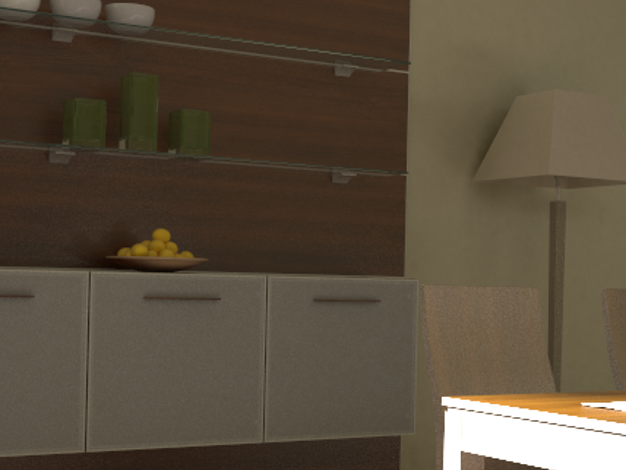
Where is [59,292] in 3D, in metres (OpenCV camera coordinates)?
(-0.78, 0.18, 4.09)

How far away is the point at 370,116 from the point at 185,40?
0.87 metres

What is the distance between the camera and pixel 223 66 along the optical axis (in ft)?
15.6

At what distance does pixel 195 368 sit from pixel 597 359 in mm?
2103

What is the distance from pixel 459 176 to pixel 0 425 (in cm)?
217

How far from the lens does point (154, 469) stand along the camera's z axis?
181 inches

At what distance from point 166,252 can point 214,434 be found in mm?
621

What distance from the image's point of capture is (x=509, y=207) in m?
5.41

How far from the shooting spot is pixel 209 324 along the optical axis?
4.33 metres

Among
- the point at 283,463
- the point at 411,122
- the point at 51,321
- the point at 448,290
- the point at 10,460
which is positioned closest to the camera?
the point at 448,290

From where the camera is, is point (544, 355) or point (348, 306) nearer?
point (544, 355)

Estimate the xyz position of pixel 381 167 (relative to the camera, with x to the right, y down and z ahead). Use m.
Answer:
(0.27, -0.26, 5.06)

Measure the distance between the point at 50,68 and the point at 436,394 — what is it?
2055 millimetres

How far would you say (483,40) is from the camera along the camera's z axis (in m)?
5.36

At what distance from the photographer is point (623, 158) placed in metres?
5.02

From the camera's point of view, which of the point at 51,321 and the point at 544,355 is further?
the point at 51,321

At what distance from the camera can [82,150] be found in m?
4.28

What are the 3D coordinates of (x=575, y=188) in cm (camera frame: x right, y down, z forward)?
(111, -20, 542)

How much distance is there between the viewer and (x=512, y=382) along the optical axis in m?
3.14

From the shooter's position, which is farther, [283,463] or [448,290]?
[283,463]

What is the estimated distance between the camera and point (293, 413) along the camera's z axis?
4.47 m

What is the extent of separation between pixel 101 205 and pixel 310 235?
0.81m

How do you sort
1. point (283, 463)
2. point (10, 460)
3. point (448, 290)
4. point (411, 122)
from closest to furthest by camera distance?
point (448, 290)
point (10, 460)
point (283, 463)
point (411, 122)
